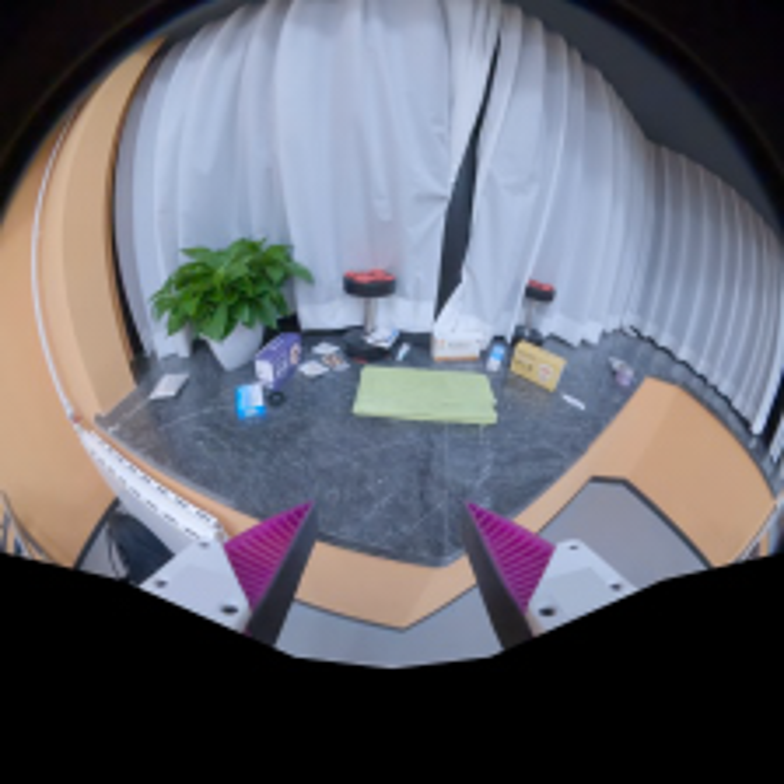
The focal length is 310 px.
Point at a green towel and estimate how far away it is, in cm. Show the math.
Location: (428, 400)
Edges: (358, 391), (495, 399)
Apparent span = √((495 − 358)² + (399 − 391)²) = 137 px
Actual span ≈ 37.2 cm
Depth = focal length × actual span ÷ apparent span = 310 × 37.2 ÷ 137 = 84.2 cm
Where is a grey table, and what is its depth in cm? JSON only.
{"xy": [351, 474], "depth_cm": 60.1}
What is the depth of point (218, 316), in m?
0.67
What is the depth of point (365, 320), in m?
0.96
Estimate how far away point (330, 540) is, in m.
0.49
